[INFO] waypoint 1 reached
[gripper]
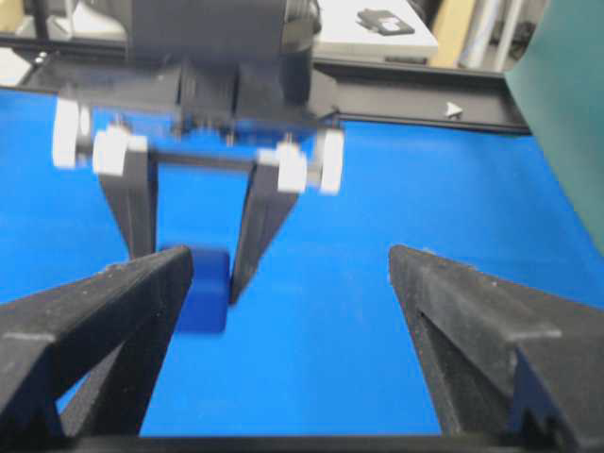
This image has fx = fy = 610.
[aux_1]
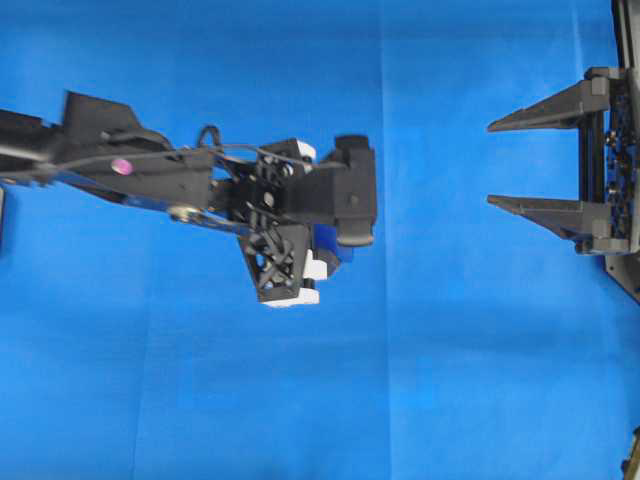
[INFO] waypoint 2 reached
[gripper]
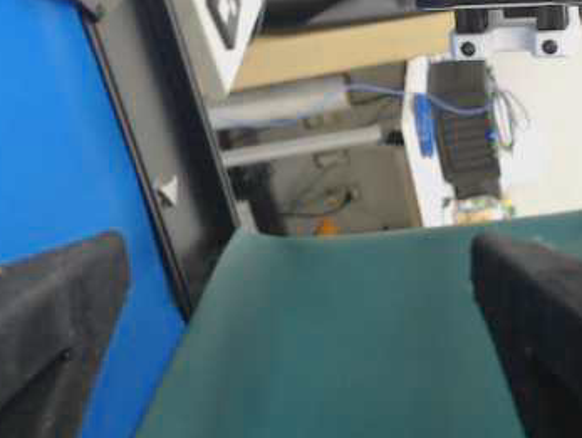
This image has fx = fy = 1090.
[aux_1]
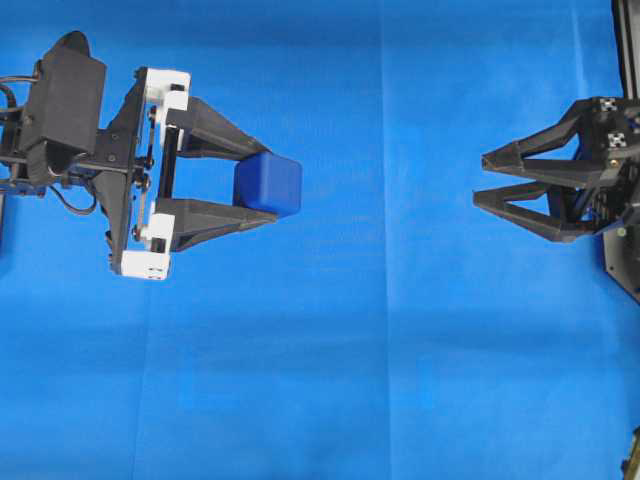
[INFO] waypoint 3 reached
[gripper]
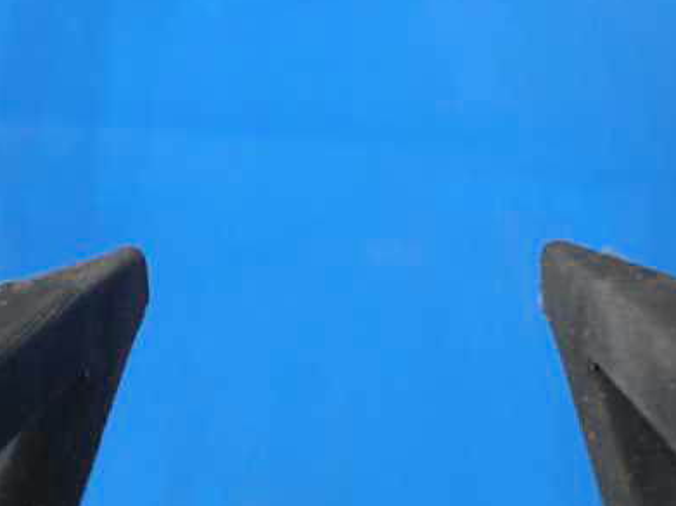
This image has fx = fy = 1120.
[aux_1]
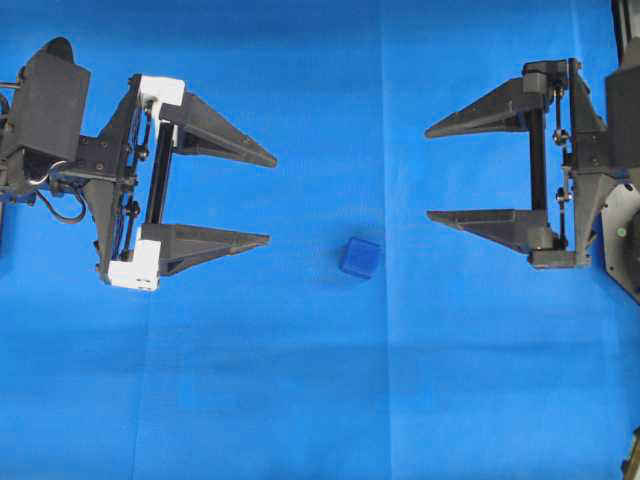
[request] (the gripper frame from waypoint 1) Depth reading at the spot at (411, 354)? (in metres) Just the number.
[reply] 0.505
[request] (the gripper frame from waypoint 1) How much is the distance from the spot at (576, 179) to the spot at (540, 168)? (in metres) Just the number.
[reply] 0.064
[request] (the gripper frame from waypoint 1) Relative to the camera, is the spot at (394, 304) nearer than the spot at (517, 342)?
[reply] no
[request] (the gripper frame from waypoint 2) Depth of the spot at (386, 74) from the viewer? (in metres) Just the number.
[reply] 2.955
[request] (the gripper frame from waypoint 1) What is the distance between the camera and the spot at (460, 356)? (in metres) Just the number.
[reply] 0.126
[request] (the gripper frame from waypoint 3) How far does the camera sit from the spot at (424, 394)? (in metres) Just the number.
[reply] 0.496
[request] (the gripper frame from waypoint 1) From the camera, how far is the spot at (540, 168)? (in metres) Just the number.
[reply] 0.750
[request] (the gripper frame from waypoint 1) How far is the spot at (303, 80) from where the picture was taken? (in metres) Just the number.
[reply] 0.759
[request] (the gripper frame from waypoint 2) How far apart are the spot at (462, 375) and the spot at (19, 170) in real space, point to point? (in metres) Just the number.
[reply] 0.343
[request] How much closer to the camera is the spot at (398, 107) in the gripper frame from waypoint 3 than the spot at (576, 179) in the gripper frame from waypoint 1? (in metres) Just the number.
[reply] 0.103
